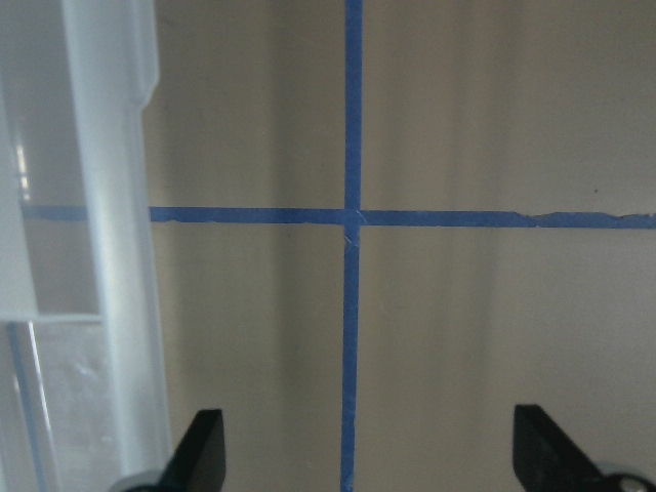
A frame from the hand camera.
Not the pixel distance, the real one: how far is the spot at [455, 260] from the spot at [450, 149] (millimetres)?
72 millimetres
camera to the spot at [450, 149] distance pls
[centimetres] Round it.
29 centimetres
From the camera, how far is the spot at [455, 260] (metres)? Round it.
0.31 metres
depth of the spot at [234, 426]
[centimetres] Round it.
35 centimetres
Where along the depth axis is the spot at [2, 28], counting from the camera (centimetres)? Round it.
28 centimetres
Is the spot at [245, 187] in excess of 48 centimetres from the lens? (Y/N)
N
